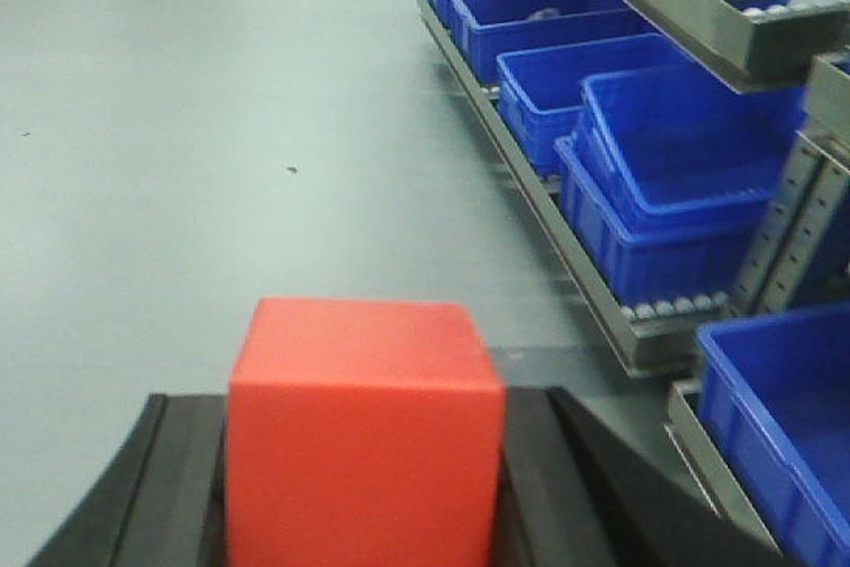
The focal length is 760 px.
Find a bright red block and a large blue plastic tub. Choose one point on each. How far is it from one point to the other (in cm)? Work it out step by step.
Bright red block: pixel (366, 405), depth ~ 9.7 cm
Large blue plastic tub: pixel (776, 394), depth ~ 104.9 cm
Gap in the image plane ~ 60.8 cm
Depth gap = 104.9 - 9.7 = 95.2 cm
Straight-line distance = sqrt(gap in the image plane**2 + depth gap**2) = sqrt(60.8**2 + 95.2**2) = 113.0 cm
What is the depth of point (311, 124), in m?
2.251
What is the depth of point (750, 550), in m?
0.080
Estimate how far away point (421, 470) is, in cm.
10.1
